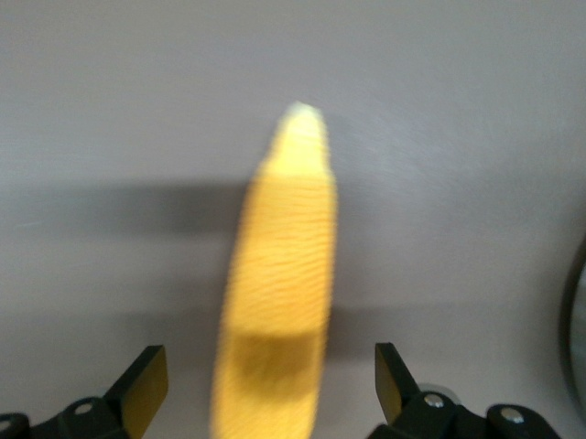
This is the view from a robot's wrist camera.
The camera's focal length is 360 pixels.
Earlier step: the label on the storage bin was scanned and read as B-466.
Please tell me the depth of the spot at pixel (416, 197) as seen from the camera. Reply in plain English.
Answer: The depth is 7.6 inches.
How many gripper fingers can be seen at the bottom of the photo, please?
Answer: Two gripper fingers.
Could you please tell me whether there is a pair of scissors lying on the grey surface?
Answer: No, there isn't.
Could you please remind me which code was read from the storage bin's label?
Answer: B-466
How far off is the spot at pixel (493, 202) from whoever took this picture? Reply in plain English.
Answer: It's 7.6 inches away.
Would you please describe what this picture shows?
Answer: A slightly blurry view from a robot's gripper shows a long yellow object resembling an ear of corn against a smooth grey surface, with two dark gripper fingers at the lower edge.
